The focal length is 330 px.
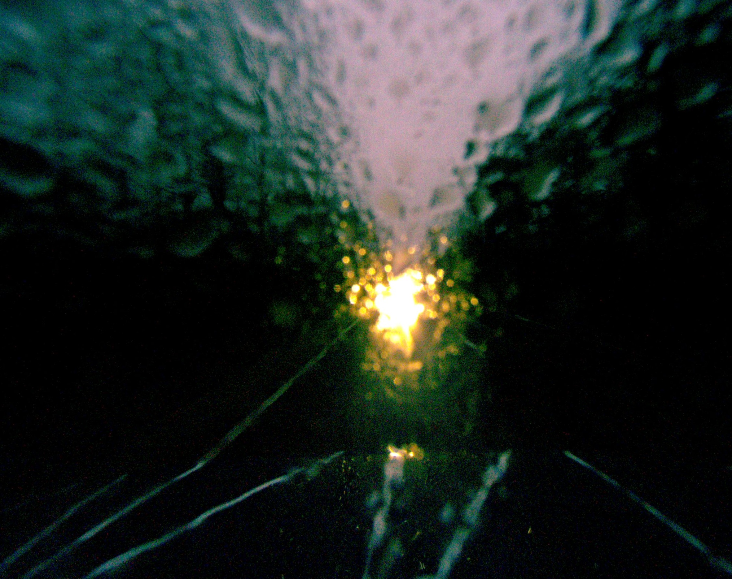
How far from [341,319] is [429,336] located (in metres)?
7.24

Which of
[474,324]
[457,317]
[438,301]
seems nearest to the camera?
[474,324]

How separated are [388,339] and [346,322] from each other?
5.22 meters

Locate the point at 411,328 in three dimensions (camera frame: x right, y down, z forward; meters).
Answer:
(1.54, 1.32, 11.10)

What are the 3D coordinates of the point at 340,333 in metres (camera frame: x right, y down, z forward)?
(-0.83, 1.47, 11.08)

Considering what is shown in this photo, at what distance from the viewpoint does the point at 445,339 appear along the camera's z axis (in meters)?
8.83

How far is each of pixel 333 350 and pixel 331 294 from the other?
3193cm

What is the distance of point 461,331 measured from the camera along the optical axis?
10243 millimetres

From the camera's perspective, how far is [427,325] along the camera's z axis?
11771 mm

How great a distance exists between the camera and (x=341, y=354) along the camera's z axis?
7.71 m

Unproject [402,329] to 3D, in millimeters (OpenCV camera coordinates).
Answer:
(1237, 1363, 11176)

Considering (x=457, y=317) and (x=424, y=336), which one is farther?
(x=457, y=317)

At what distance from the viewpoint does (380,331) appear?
10.9 meters

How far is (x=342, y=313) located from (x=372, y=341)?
31.9ft

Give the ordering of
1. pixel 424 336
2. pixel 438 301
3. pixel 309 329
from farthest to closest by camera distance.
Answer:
pixel 438 301
pixel 309 329
pixel 424 336

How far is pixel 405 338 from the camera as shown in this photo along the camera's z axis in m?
9.28

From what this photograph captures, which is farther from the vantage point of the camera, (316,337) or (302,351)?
(316,337)

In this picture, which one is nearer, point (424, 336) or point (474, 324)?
point (424, 336)

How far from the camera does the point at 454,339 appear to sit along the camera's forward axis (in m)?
8.78

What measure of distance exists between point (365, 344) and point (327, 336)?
8.07ft

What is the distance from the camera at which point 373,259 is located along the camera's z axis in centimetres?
7747

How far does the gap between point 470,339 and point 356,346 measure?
3130 mm

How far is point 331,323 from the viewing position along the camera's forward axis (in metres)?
14.5
